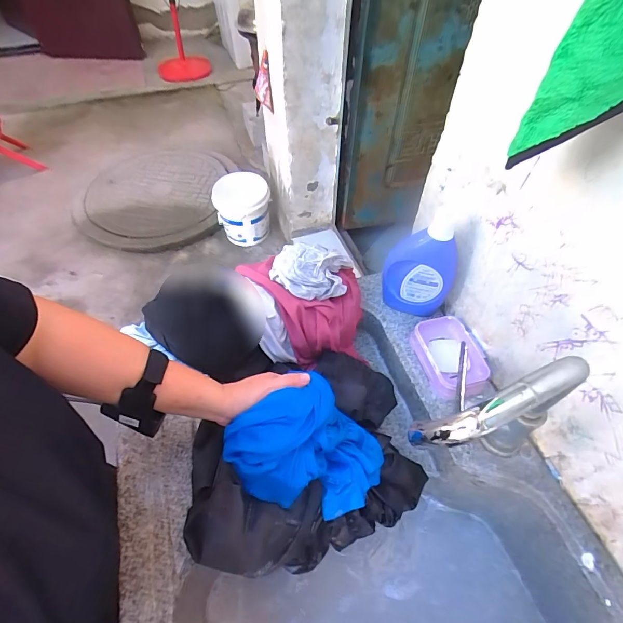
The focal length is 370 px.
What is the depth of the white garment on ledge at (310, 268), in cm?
58.1
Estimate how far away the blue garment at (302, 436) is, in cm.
44.1
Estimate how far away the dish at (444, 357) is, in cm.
57.6
